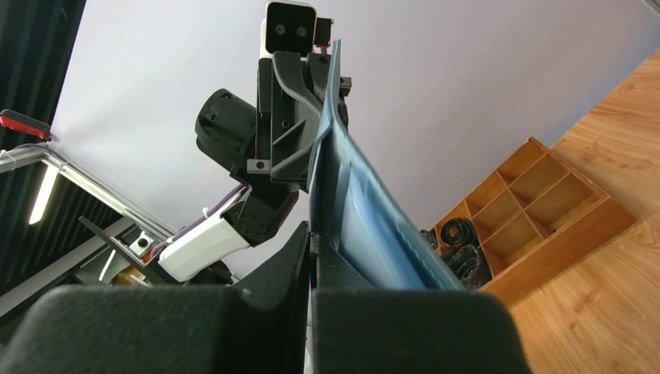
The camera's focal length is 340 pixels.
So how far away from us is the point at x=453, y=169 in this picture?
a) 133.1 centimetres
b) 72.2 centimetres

b) 72.2 centimetres

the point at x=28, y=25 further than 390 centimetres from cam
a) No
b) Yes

a) No

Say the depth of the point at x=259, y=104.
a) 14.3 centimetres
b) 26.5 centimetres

b) 26.5 centimetres

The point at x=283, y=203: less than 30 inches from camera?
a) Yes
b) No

a) Yes

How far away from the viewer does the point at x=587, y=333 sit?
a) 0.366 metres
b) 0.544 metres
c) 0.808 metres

a) 0.366 metres

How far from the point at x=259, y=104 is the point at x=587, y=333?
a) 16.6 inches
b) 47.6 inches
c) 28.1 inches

a) 16.6 inches

